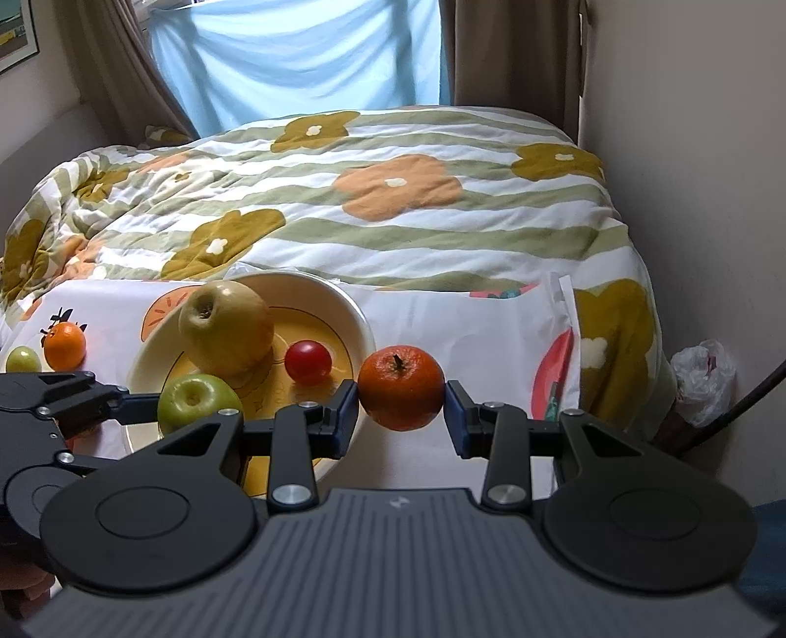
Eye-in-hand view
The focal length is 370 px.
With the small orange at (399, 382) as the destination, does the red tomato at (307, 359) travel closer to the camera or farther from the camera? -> closer
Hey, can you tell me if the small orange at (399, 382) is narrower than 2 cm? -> no
